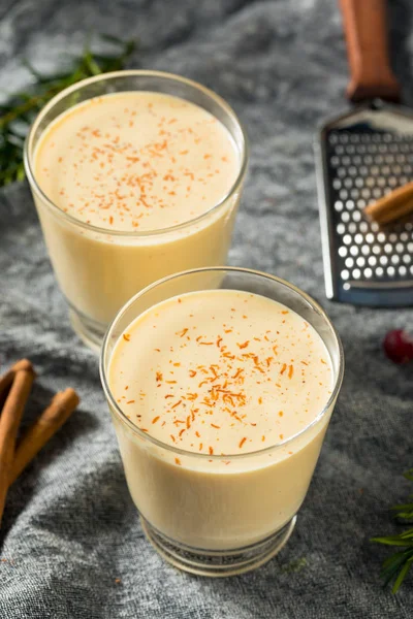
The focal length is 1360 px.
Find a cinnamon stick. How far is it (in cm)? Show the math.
Position in the image: (43, 430)
Endpoints: (8, 482), (73, 390)
Size in the image = √((73 - 8)² + (482 - 390)²) = 113 px
Actual size ≈ 4.6 cm
Distance from the camera = focal length × actual size / size in the image = 1360 × 4.6 / 113 = 55.4 cm
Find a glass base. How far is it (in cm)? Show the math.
Position in the image: (219, 557)
Endpoints: (159, 553), (279, 551)
Size in the image = √((279 - 159)² + (553 - 551)²) = 120 px
Actual size ≈ 4.6 cm
Distance from the camera = focal length × actual size / size in the image = 1360 × 4.6 / 120 = 52.1 cm
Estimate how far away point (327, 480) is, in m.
0.552
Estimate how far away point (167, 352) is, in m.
0.487
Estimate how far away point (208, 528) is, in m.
0.489
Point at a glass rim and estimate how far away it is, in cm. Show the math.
Position in the image: (221, 456)
Endpoints: (101, 378), (343, 353)
Size in the image = √((343 - 101)² + (378 - 353)²) = 243 px
Actual size ≈ 8.1 cm
Distance from the camera = focal length × actual size / size in the image = 1360 × 8.1 / 243 = 45.3 cm
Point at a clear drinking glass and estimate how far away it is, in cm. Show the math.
Position in the image: (201, 486)
Endpoints: (212, 575), (232, 269)
Size in the image = √((232 - 212)² + (575 - 269)²) = 307 px
Actual size ≈ 10.9 cm
Distance from the camera = focal length × actual size / size in the image = 1360 × 10.9 / 307 = 48.3 cm
